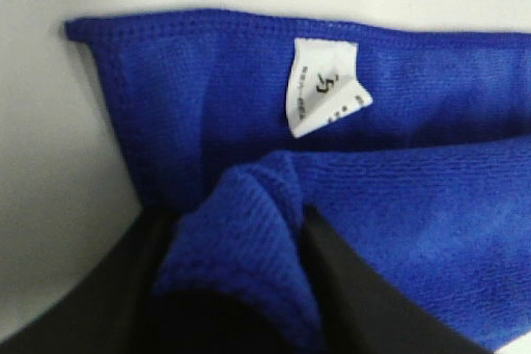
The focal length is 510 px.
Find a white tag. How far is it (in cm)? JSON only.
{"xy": [323, 85], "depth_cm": 13.8}
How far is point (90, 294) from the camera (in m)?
0.081
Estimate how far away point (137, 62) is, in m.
0.111
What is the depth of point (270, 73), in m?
0.130
